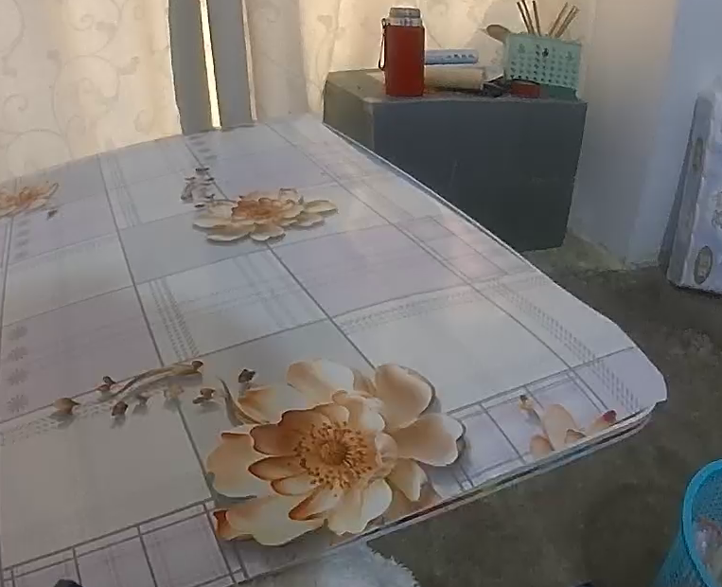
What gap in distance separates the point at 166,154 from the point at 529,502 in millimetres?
643

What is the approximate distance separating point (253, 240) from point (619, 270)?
1160mm

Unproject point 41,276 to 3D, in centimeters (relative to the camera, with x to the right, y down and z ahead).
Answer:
(-22.8, -2.2, 37.5)

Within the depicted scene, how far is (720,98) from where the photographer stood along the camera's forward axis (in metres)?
1.071

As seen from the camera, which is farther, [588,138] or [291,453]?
[588,138]

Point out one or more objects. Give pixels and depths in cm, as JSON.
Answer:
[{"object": "flower-print table", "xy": [152, 381], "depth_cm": 27.6}]

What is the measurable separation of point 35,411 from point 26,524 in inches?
2.89

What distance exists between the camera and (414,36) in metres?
1.044

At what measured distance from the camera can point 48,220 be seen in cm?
46.2

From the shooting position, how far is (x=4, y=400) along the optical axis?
263 mm

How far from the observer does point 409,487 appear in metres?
0.223

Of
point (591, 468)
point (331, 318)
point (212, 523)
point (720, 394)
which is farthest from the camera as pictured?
point (720, 394)

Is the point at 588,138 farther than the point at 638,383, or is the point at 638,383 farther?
the point at 588,138

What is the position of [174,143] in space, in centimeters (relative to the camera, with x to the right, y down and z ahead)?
(-19.8, -17.2, 60.3)

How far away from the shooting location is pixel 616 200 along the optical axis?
1341mm

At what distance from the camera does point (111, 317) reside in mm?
327

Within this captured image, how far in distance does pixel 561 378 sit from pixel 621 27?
1.261 metres

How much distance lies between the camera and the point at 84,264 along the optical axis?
38.7 centimetres
